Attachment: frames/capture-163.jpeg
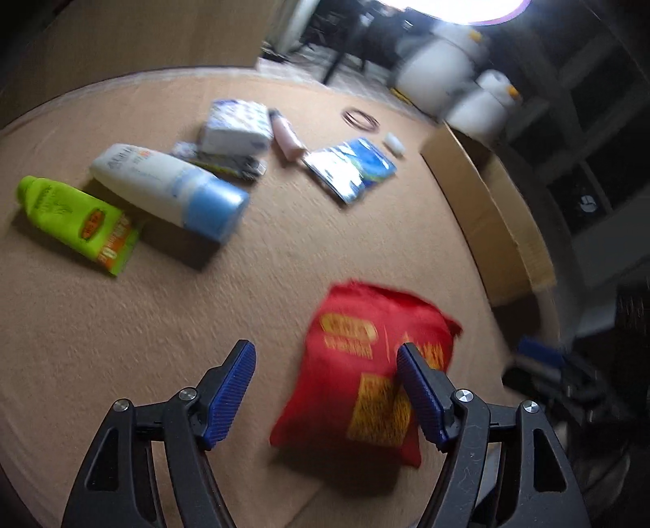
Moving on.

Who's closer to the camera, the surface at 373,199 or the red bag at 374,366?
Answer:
red bag at 374,366
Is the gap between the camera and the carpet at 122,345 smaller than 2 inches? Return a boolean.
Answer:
False
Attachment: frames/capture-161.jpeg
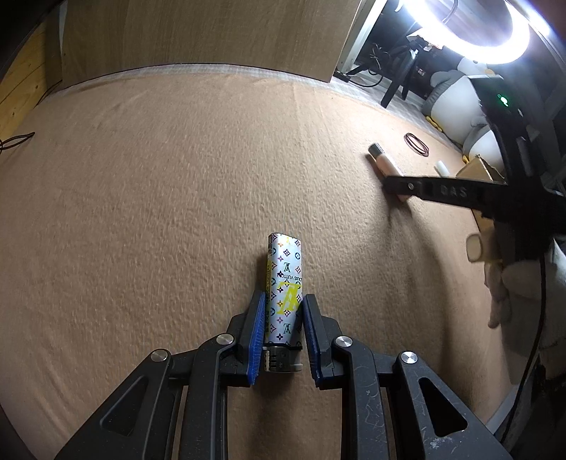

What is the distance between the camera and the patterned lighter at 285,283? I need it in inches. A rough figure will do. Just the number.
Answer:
5
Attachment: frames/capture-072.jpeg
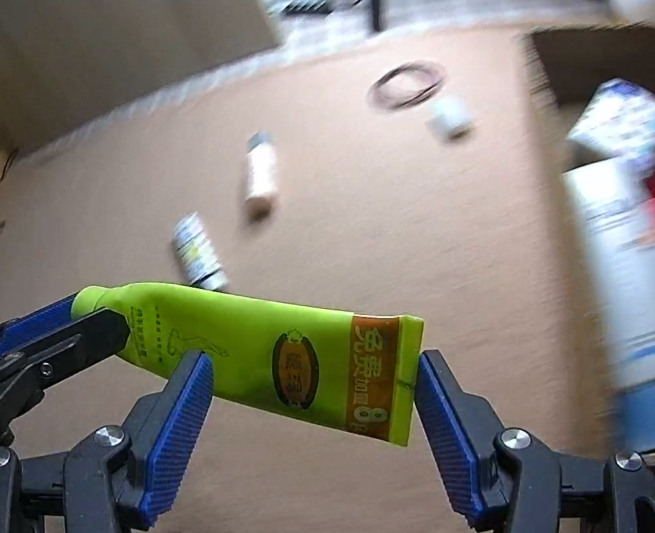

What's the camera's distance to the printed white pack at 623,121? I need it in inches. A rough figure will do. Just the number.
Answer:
8
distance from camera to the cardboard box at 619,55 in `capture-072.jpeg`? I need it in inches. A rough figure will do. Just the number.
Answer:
8
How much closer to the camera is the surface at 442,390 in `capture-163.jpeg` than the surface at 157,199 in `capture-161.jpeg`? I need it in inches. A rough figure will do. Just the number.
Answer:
2
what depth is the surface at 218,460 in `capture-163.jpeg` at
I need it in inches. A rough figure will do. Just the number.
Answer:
4
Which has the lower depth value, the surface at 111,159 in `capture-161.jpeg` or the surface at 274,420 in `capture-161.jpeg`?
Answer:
surface at 274,420 in `capture-161.jpeg`
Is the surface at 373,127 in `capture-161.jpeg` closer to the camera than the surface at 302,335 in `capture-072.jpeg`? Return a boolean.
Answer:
False
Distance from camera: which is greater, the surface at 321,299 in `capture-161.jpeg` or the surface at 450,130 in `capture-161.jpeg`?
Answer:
surface at 450,130 in `capture-161.jpeg`
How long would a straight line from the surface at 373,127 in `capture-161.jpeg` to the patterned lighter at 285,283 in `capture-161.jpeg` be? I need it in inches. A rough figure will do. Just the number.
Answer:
10
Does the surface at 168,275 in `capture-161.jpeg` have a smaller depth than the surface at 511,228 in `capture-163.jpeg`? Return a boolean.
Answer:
True
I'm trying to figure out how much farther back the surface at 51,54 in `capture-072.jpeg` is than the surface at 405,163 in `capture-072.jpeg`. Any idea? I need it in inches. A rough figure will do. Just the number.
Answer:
6
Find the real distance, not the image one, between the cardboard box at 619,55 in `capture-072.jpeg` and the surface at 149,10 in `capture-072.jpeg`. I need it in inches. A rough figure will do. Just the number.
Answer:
19
